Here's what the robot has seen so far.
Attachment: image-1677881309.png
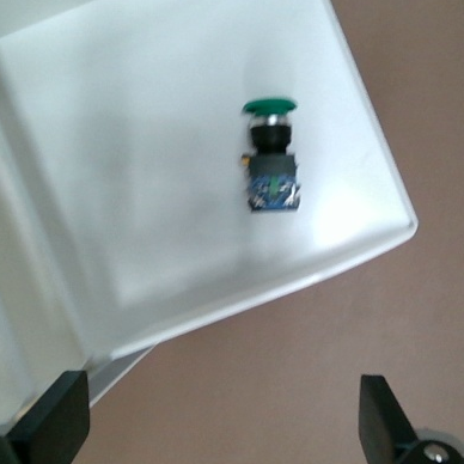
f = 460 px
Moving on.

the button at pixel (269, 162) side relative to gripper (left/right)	right
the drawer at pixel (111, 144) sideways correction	left: 9.8 cm
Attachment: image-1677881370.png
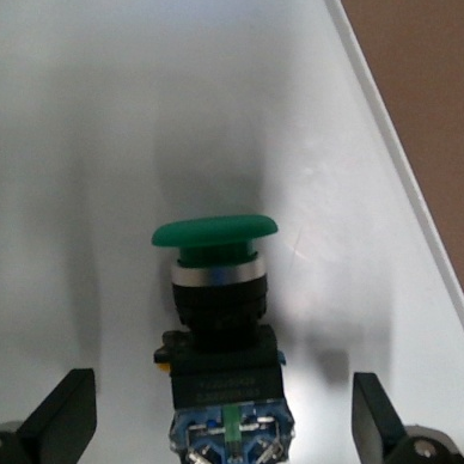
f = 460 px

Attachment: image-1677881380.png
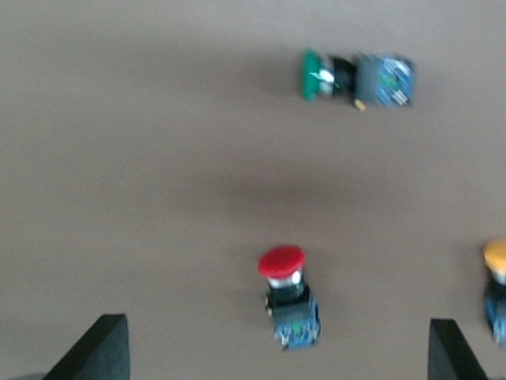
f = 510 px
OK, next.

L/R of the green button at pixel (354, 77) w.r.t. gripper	right
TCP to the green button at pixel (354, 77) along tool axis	21.7 cm
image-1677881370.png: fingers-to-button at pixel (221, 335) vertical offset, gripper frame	up: 2.6 cm
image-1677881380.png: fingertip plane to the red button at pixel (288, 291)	23.4 cm
